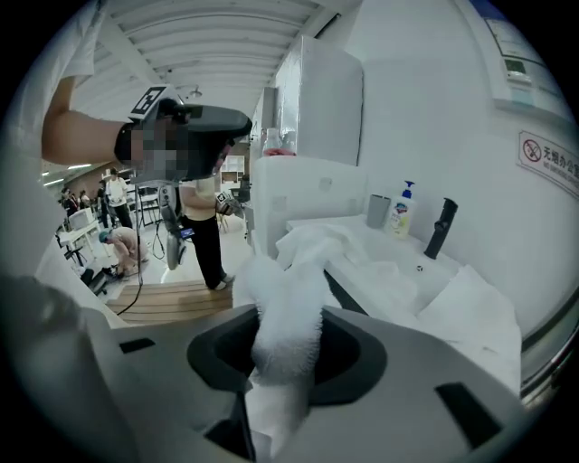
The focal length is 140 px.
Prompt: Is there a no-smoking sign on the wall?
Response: Yes, there is a no-smoking sign on the wall.

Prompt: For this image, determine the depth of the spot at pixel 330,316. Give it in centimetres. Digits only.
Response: 8.2

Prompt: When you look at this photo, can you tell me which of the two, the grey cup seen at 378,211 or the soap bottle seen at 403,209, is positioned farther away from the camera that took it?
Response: grey cup

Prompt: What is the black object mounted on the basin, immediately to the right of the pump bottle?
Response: It is a faucet.

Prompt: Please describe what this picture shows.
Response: A gripper holds white cloth beside a washbasin in a bright indoor workspace, with several people and various equipment in the background.

